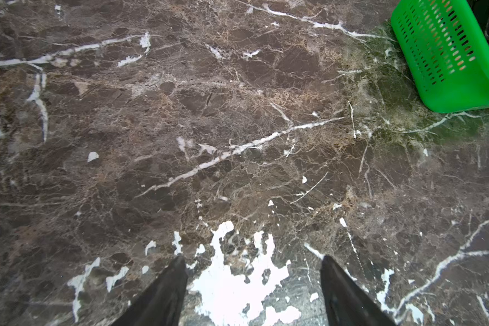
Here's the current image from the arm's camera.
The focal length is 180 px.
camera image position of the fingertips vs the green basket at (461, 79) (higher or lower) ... lower
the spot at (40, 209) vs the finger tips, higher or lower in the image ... higher
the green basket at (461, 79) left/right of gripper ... right
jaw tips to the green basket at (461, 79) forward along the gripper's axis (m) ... 0.201
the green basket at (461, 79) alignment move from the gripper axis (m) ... 0.284 right / 0.068 up
